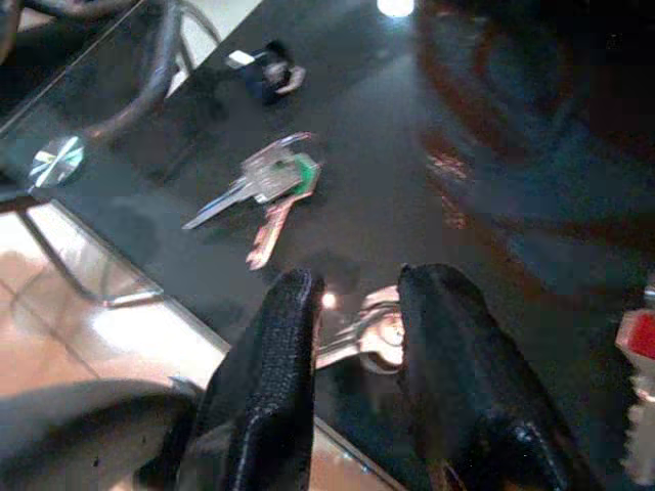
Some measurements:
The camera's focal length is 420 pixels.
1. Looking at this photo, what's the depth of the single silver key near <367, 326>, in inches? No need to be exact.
I'd say 6 in.
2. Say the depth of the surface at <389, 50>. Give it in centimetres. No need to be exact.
It's roughly 19 cm from the lens.
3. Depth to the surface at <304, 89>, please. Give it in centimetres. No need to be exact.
About 19 cm.
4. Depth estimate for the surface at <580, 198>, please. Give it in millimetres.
The depth is 146 mm.
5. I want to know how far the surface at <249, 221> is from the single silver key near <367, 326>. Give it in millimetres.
I'd say 65 mm.
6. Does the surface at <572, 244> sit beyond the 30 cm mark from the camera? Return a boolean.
False
